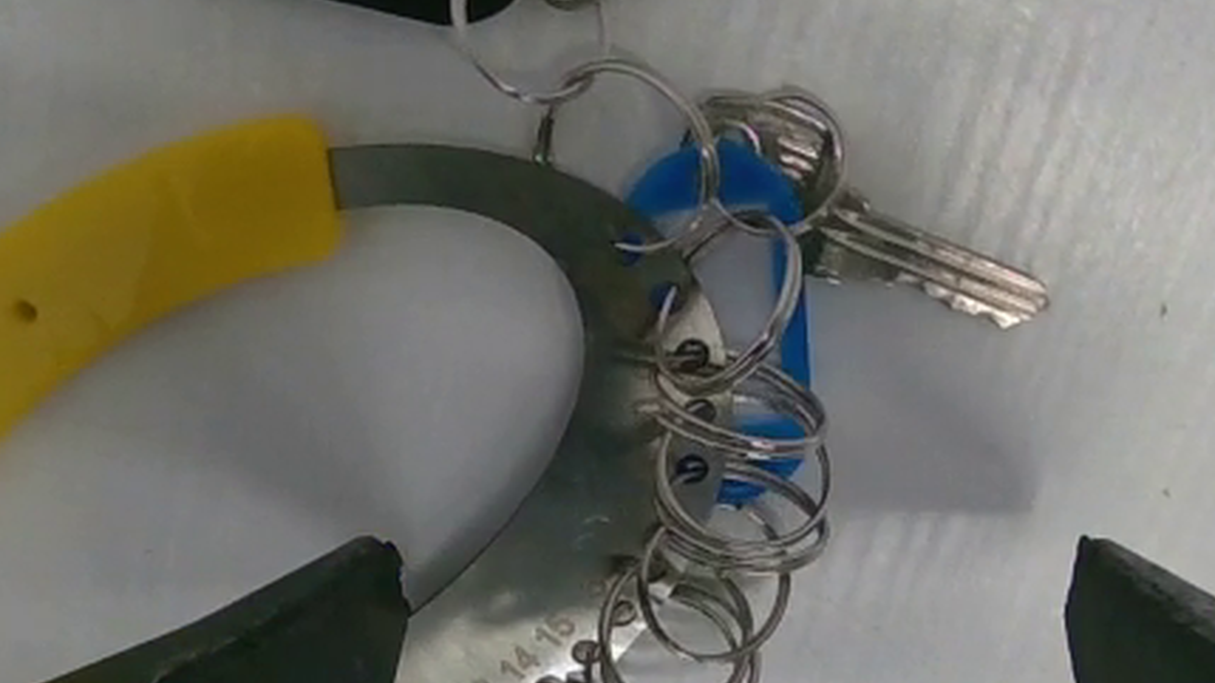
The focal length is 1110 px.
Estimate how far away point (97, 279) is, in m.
0.134
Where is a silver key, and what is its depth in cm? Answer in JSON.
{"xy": [788, 128], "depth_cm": 13.7}
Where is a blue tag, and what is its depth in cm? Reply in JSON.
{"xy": [757, 185], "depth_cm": 13.9}
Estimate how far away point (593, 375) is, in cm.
14.6
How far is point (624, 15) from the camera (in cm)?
12.9
